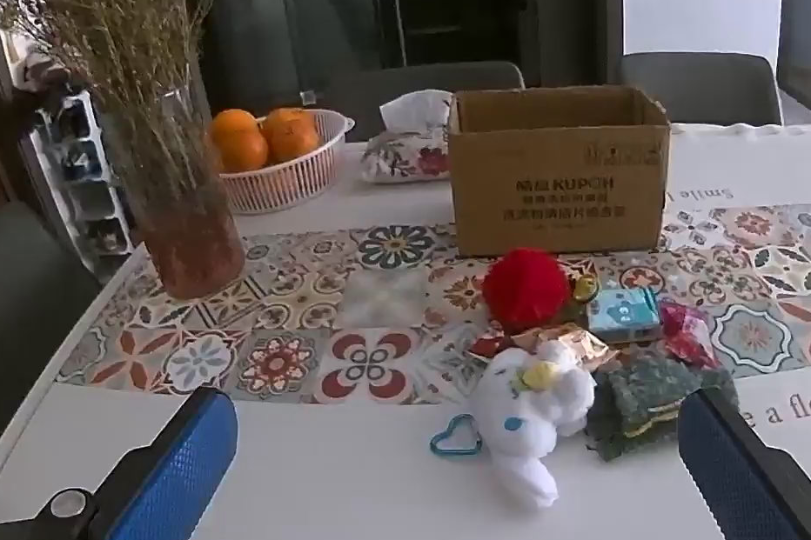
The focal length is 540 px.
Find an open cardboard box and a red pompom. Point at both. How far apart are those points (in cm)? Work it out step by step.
Open cardboard box: pixel (559, 180), depth ≈ 54.9 cm
Red pompom: pixel (525, 289), depth ≈ 46.1 cm
Difference in the image plane ≈ 11.5 cm
Depth difference = 54.9 - 46.1 = 8.8 cm
Total distance = √(difference in the image plane² + depth difference²) = √(11.5² + 8.8²) = 14.5 cm
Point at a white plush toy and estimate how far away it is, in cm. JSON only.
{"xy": [538, 415], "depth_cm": 36.3}
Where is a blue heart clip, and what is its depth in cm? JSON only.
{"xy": [455, 436], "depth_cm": 40.9}
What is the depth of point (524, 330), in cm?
48.5
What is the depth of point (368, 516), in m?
0.351
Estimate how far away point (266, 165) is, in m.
0.735
